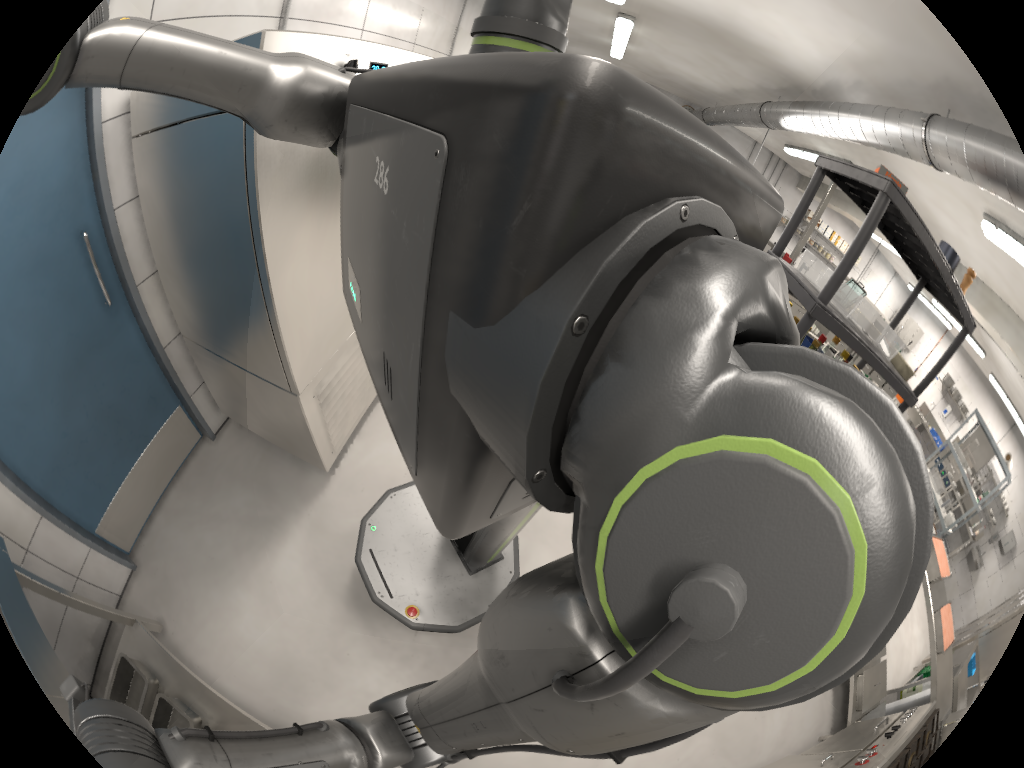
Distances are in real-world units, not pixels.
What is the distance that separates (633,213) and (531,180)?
0.03 m

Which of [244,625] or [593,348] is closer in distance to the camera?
[593,348]

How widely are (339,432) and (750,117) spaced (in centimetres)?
386.0

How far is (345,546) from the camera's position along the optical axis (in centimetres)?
116.8

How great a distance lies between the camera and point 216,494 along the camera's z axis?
1.08 m

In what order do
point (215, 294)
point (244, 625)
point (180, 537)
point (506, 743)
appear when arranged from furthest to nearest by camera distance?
point (180, 537)
point (244, 625)
point (215, 294)
point (506, 743)

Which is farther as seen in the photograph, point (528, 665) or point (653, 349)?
point (528, 665)

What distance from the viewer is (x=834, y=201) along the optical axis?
271.3cm

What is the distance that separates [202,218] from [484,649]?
99.5 centimetres

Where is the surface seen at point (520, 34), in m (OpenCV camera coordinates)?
(0.005, -0.208, 0.124)

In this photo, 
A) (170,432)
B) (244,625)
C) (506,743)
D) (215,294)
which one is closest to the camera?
(506,743)

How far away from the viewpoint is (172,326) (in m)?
0.84

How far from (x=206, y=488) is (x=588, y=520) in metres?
1.82

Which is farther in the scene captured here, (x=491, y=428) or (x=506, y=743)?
(x=506, y=743)

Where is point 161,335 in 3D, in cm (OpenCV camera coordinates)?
(-135.8, -18.8, 79.3)

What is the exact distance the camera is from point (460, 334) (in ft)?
0.36

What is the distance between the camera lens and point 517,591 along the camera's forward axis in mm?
131

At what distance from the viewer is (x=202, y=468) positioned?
1.12 meters

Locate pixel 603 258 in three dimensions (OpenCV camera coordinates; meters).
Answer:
(0.021, -0.029, 0.074)

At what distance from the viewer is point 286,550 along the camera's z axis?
3.494 feet

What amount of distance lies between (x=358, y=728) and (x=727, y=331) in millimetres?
410

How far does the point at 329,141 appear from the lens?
28.4cm

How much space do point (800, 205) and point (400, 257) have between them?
139.1 centimetres
